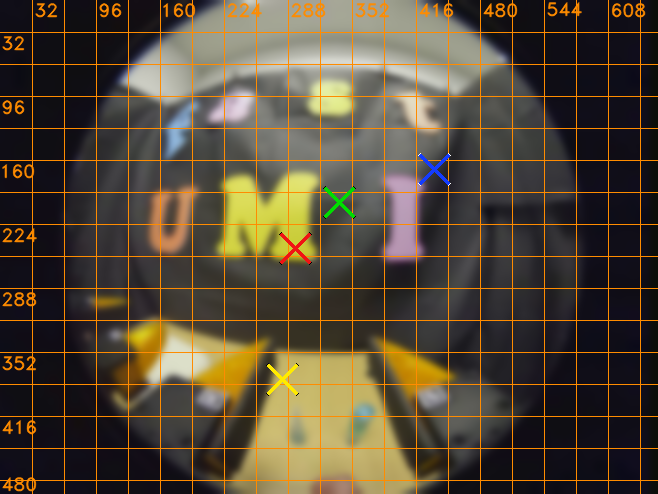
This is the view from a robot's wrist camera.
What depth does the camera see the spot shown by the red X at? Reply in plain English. Estimated at 0.763 m.
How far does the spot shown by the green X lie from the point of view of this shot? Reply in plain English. Maybe 0.766 m.
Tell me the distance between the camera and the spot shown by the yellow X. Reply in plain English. About 0.556 m from the camera.
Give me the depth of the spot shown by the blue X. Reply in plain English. I'd say 0.777 m.
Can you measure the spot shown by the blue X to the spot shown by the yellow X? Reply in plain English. Estimated: 1.001 m.
